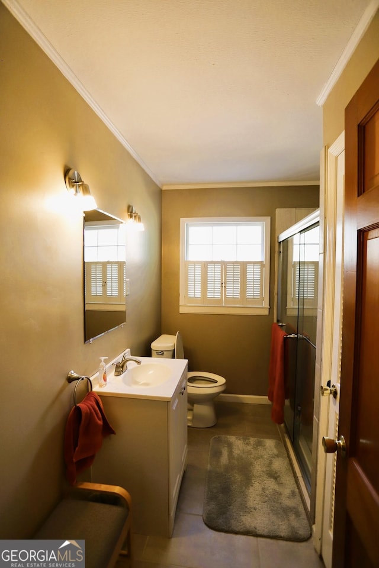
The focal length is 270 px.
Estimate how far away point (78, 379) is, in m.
1.400
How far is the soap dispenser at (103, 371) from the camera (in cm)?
161.3
